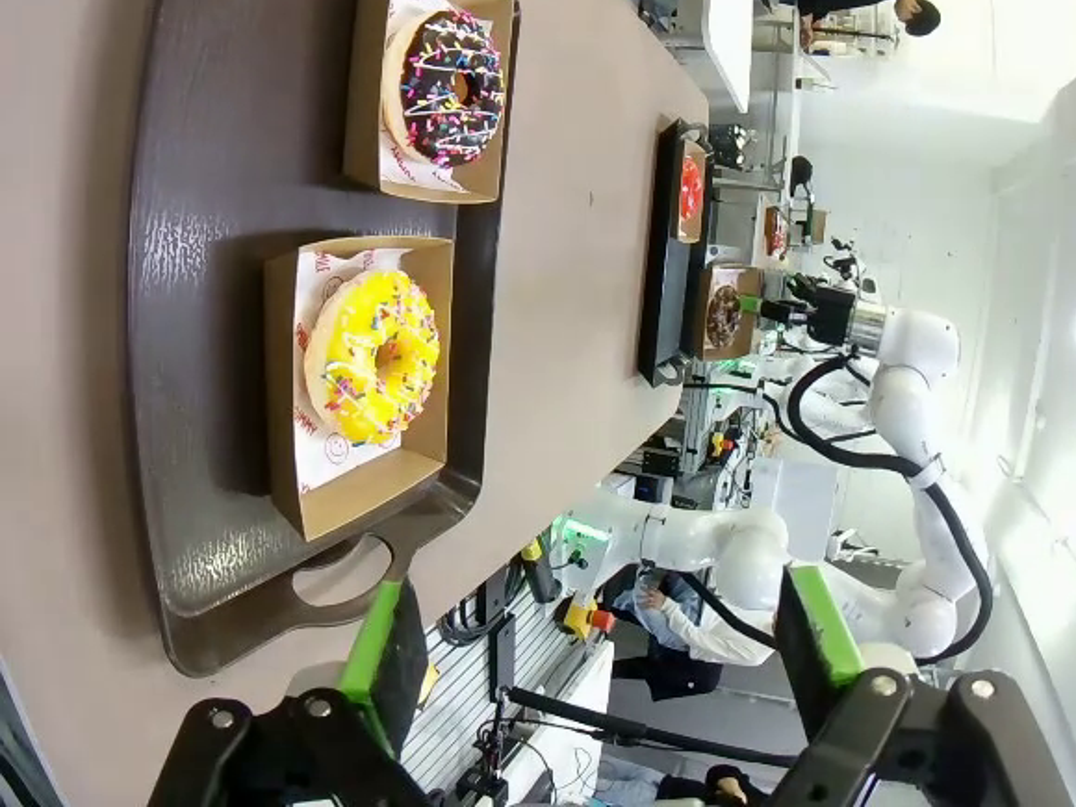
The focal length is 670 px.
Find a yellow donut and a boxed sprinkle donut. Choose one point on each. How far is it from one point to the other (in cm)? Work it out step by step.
Yellow donut: pixel (373, 351), depth ≈ 33.3 cm
Boxed sprinkle donut: pixel (431, 60), depth ≈ 33.1 cm
Offset in the image plane ≈ 16.1 cm
Depth offset = 33.3 - 33.1 = 0.2 cm
Straight-line distance = √(offset in the image plane² + depth offset²) = √(16.1² + 0.2²) = 16.1 cm
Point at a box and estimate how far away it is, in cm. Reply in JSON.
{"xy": [323, 509], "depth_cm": 33.4}
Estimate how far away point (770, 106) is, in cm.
413.2
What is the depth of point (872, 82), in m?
4.240
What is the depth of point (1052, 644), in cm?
281.0
